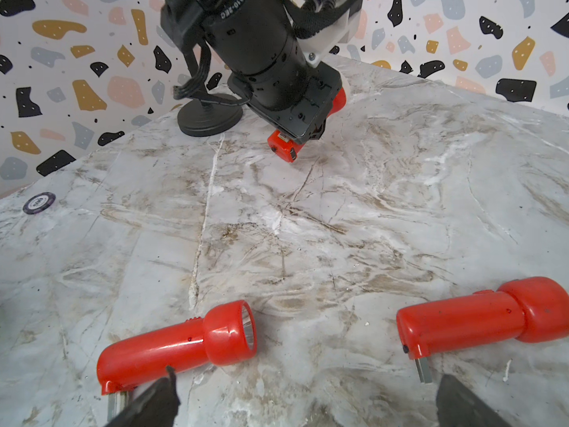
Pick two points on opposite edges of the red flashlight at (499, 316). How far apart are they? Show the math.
True size ≈ 12.5 cm
Endpoints: (403, 349), (568, 294)
Size in the image = √((568 − 403)² + (349 − 294)²) = 174 px
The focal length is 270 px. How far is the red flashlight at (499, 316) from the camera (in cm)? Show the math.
Distance = focal length × true size / size in the image = 270 × 12.5 / 174 = 19.4 cm
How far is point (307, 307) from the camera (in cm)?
25.7
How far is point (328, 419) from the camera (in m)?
0.203
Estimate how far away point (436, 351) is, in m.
0.204
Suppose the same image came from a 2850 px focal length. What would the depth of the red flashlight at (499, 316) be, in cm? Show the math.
Distance = focal length × true size / size in the image = 2850 × 12.5 / 174 = 204.7 cm
